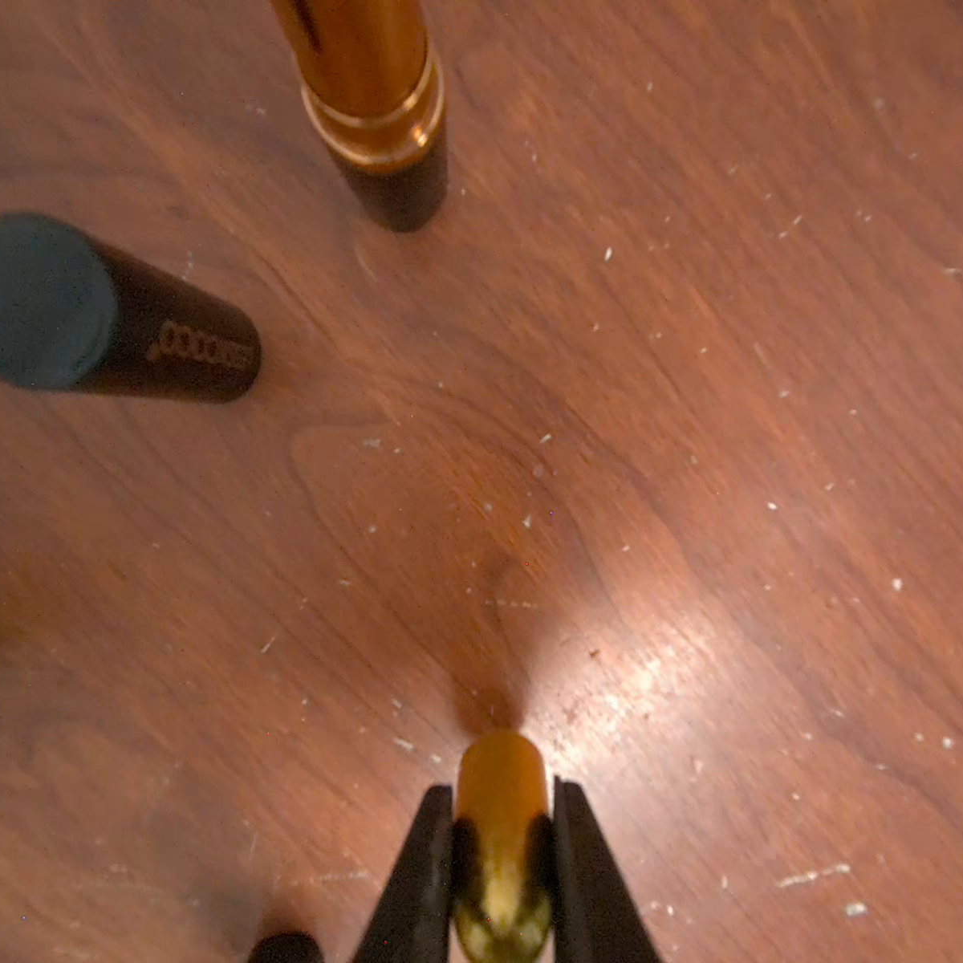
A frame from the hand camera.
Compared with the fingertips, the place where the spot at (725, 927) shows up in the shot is lower.
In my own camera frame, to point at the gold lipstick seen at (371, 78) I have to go up.
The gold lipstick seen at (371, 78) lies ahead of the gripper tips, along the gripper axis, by 0.020 m.
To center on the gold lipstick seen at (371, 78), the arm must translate left.
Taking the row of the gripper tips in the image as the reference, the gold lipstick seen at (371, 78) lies above it.
